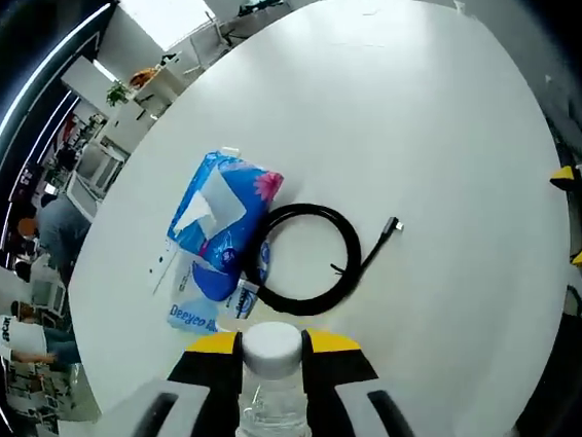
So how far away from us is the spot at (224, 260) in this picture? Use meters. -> about 0.222 meters
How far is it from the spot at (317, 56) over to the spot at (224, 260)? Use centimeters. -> about 51.5 centimeters
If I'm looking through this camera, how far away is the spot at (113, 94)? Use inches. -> about 72.8 inches
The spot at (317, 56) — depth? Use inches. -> about 16.9 inches
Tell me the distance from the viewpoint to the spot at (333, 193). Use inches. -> about 10.2 inches
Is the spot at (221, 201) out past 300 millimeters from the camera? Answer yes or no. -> no
